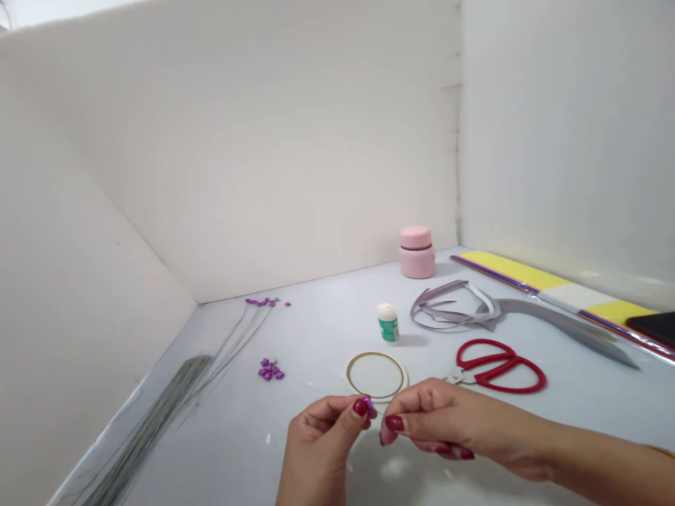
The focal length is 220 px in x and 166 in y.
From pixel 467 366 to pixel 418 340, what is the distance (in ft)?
0.238

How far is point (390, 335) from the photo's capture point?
1.221ft

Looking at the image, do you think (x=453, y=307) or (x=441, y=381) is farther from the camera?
(x=453, y=307)

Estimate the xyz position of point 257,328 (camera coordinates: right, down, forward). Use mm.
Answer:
(-182, 225, 473)

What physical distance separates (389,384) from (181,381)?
0.353 m

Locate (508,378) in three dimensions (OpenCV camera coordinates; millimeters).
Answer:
(221, 219, 318)

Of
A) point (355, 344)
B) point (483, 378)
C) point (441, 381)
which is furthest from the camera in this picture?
point (355, 344)

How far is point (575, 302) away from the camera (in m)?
0.433

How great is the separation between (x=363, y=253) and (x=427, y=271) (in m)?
0.567

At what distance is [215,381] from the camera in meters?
0.351

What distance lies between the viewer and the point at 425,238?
53.2 cm

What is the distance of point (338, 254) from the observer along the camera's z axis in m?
1.128

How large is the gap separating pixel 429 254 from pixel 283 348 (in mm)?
425

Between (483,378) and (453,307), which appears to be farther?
(453,307)

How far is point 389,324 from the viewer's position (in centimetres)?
35.7

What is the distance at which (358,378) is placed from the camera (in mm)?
335

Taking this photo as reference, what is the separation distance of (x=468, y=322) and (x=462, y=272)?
217 millimetres

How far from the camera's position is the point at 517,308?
0.437 metres

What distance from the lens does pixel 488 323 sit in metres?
0.413

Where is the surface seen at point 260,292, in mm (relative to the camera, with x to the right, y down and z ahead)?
(-224, 151, 611)

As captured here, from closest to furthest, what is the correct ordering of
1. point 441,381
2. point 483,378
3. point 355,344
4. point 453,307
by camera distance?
1. point 441,381
2. point 483,378
3. point 355,344
4. point 453,307

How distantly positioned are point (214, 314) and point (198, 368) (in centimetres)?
18.6
